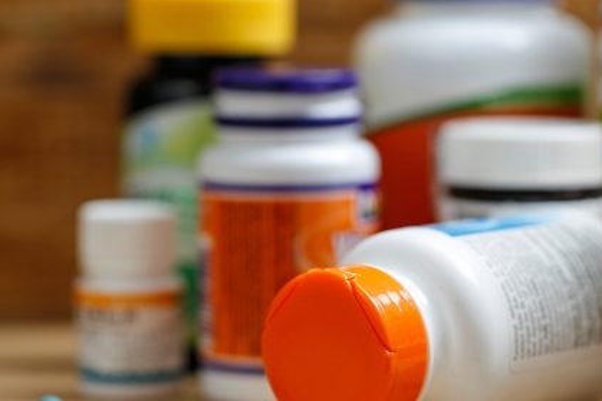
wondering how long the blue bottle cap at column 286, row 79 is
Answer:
Probably 40 millimeters.
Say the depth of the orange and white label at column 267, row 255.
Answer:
Maybe 738 millimeters.
